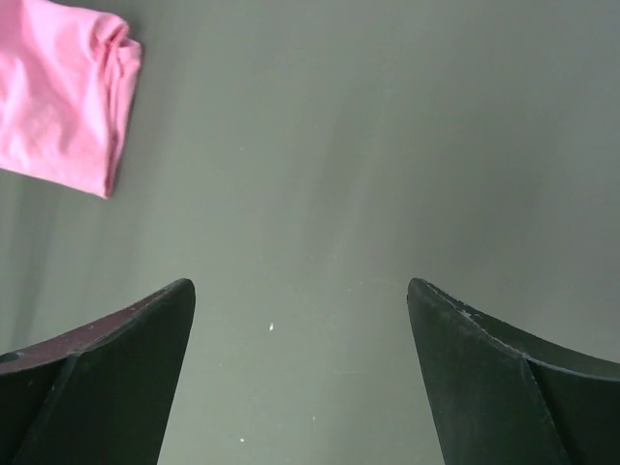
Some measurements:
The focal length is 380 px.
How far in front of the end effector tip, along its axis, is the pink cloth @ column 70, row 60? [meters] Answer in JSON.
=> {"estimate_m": 0.349}
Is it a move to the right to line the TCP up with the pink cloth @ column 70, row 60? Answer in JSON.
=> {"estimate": false}
